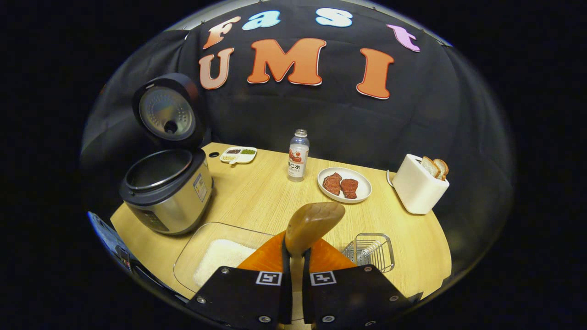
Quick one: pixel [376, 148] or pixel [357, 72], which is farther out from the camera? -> pixel [376, 148]
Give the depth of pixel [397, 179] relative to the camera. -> 19.6 inches
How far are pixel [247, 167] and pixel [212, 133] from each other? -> 17.7 inches
